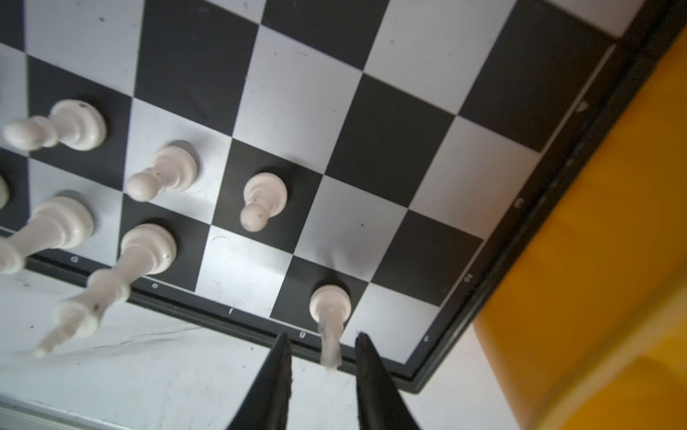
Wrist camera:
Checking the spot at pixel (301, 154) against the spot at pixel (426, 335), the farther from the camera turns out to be the spot at pixel (426, 335).
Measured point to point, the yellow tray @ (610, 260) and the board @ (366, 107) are 3.4 inches apart.
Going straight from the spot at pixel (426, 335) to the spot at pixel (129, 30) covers 6.5 inches.
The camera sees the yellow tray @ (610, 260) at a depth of 3.5 inches.
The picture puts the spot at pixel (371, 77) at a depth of 3.4 inches.
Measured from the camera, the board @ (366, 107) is 3.6 inches away.
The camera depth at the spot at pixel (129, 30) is 3.0 inches.
